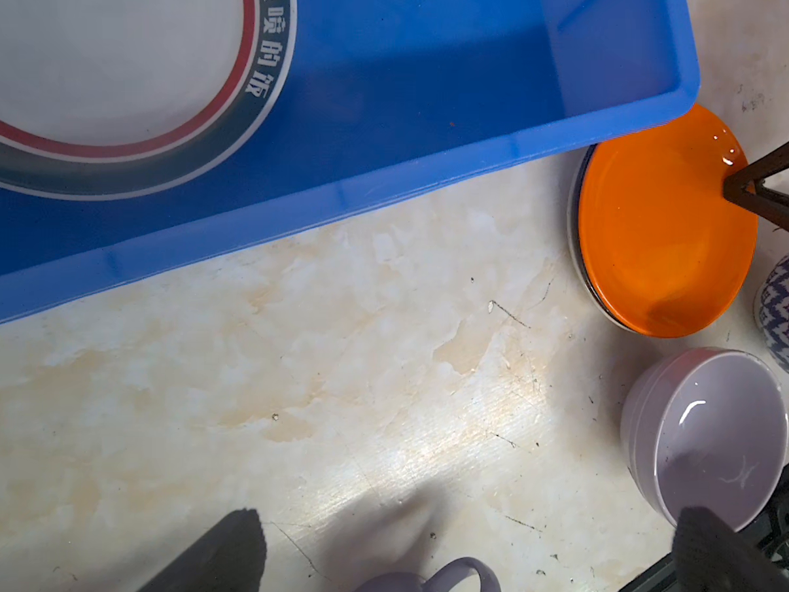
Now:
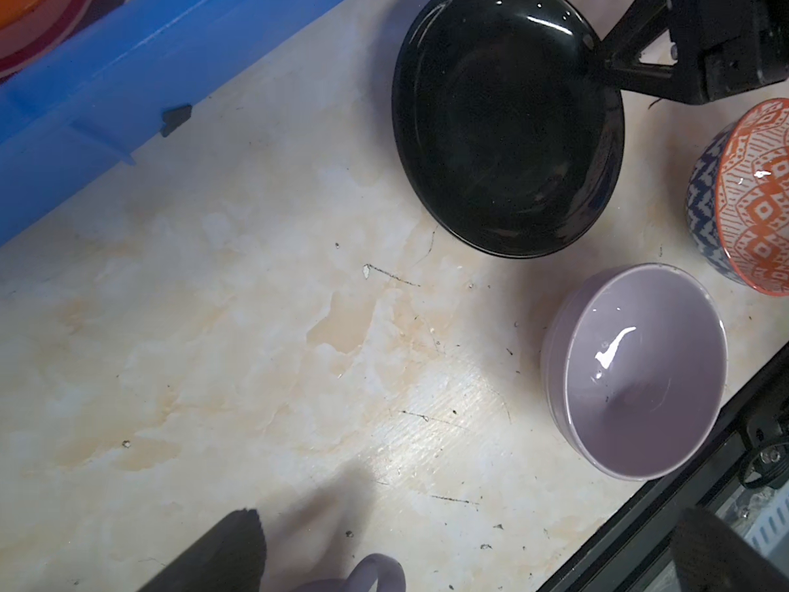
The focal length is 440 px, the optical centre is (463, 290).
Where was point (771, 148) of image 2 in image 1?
out of view
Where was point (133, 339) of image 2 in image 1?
[300, 328]
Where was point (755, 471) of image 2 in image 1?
[778, 553]
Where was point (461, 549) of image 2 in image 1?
[520, 571]
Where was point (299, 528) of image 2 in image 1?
[394, 522]
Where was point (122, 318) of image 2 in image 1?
[295, 308]
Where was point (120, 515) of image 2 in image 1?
[256, 479]
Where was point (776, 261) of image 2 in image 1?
out of view
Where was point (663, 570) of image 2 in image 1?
out of view
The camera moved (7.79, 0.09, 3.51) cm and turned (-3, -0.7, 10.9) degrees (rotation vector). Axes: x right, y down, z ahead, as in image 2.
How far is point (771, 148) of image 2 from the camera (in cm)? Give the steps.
Match in image 1: out of view, so can't triangulate
Estimated depth ~ 31.8 cm
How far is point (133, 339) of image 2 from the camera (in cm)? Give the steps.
Match in image 1: (300, 328)
Lens distortion: small
Without the rotation = (300, 328) rotated by (3, 0.7, -10.9) degrees = (315, 334)
Shift in x = 315 - 133 = 182 px
Pixels from centre = 315 - 463 = -148 px
Depth = (focal length * move right - pixels from centre * move ahead) / shift = (440 * 7.79 - (-148) * 3.51) / 182 = (3427.6 - (-519.48)) / 182 = 3947.08 / 182 = 21.7 cm
